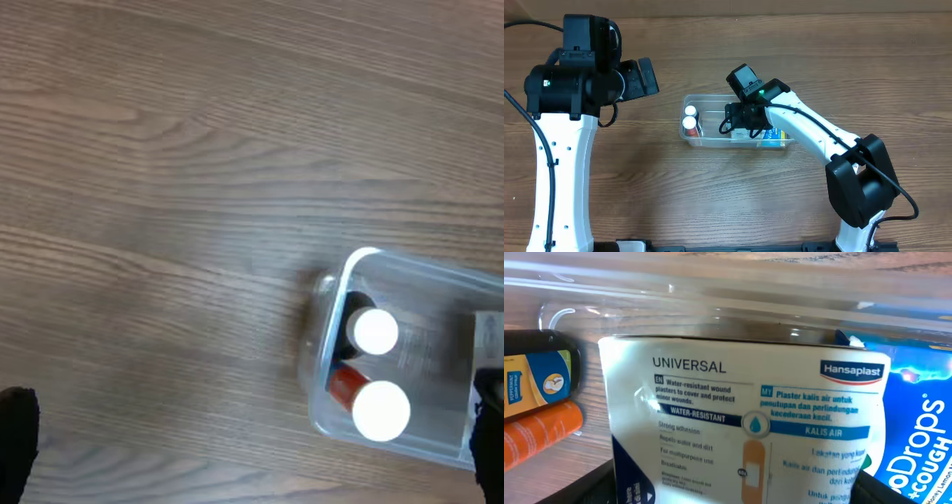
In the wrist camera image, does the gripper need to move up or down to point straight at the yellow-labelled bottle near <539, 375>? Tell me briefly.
Should be up.
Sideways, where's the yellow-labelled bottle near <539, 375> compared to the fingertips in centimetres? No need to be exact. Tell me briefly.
About 12 centimeters left, I think.
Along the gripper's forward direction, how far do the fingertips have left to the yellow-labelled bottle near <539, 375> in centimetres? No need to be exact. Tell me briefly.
Roughly 6 centimeters.
